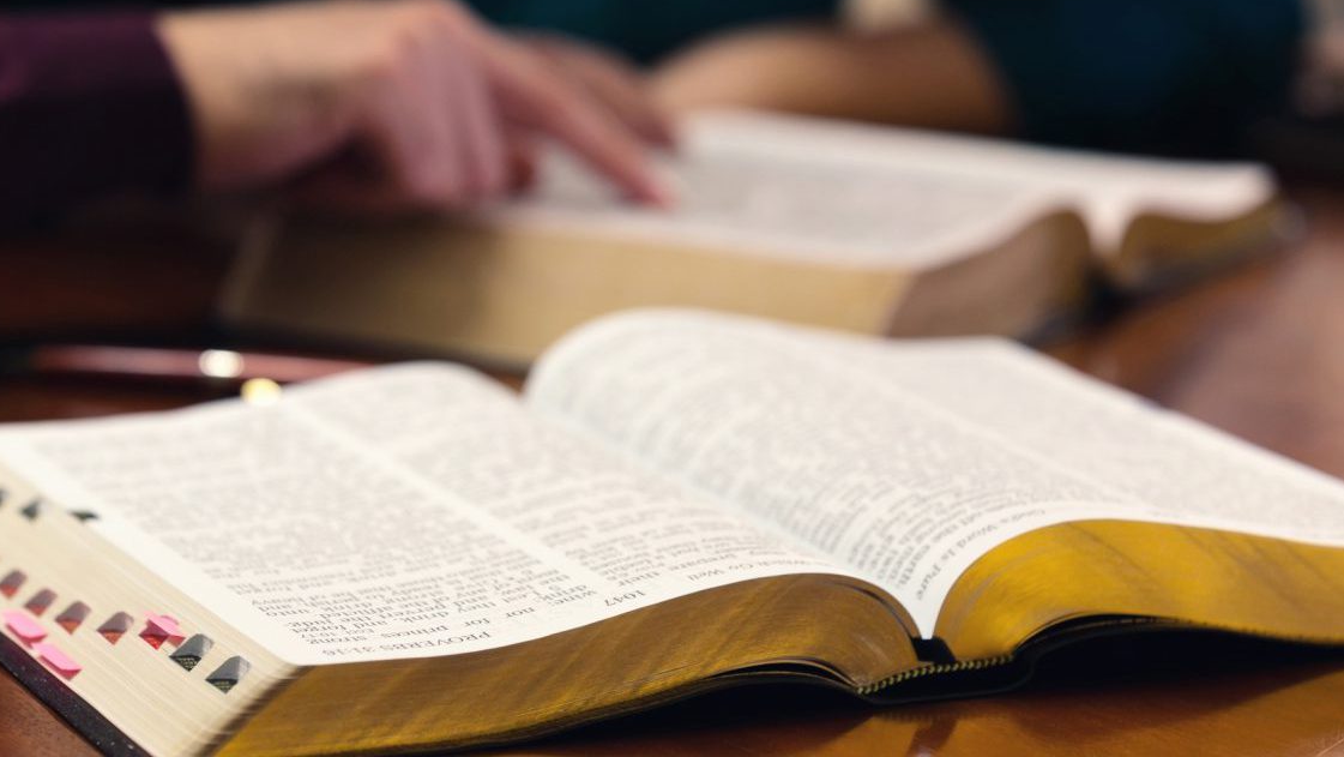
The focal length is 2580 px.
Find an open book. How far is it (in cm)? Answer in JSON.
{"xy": [763, 244], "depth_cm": 81.8}
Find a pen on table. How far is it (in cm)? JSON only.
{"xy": [176, 364], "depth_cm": 76.6}
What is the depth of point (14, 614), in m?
0.608
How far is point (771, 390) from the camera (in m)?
0.694
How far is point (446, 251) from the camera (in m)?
0.848
